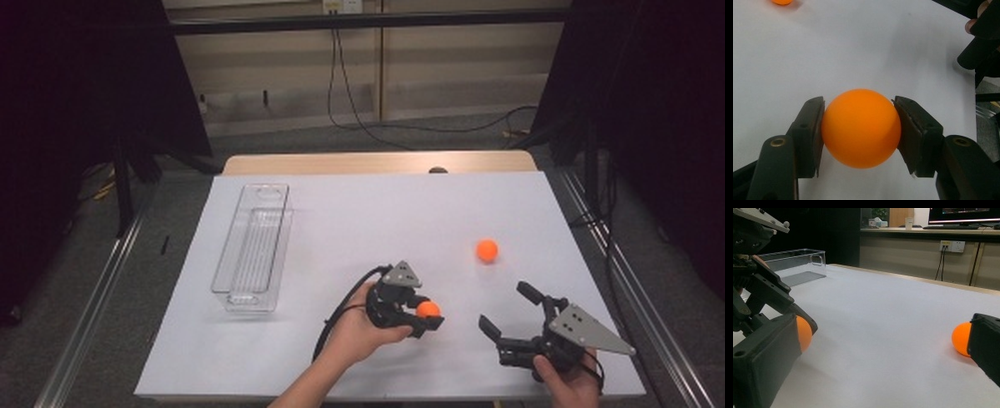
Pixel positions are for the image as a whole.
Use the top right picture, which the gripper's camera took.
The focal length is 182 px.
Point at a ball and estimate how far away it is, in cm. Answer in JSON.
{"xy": [859, 127], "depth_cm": 6.7}
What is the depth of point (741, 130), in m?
0.131
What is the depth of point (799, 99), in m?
0.156
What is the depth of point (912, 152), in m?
0.074
